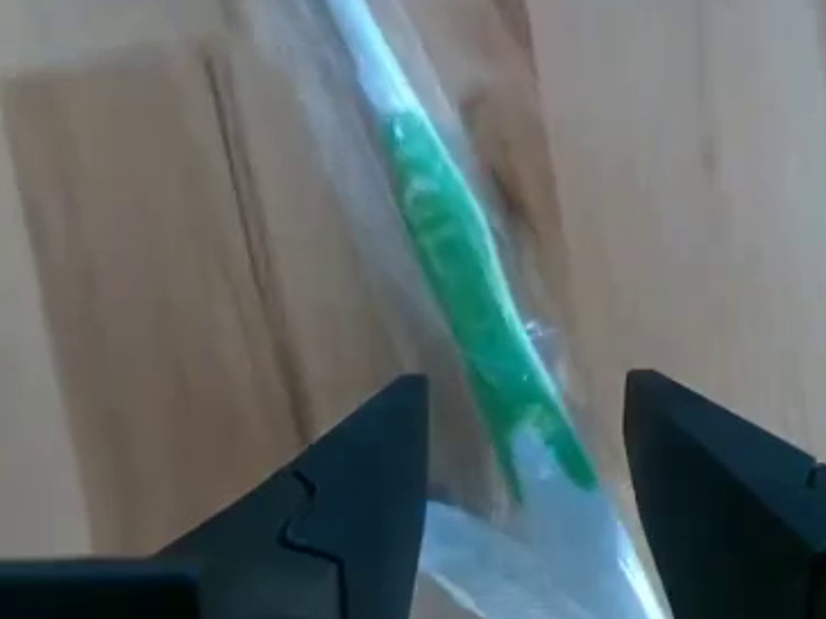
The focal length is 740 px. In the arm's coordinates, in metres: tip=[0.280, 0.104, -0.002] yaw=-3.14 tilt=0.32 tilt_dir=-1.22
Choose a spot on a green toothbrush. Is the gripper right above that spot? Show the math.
Green toothbrush: at (454, 252)
Going straight down, the gripper lands at: (539, 391)
Gap right in the image ≈ -0.013 m
Gap up in the image ≈ 0.021 m
Image right, in the arm's axes = (cos(yaw), sin(yaw)) = (cos(-3.14), sin(-3.14)) = (-1.000, -0.002)
Image up, in the arm's axes = (-sin(yaw), cos(yaw)) = (0.002, -1.000)
Move = gap right × image right + gap up × image up = -0.013 × (-1.000, -0.002) + 0.021 × (0.002, -1.000) = (0.013, -0.021) m
Goal = tip + move = (0.280, 0.104) + (0.013, -0.021) = (0.293, 0.083) m
Distance to move = √(0.013² + (-0.021)²) = 0.025 m
Lined up (within 0.02 m)? 0.025 ≥ 0.02, so no
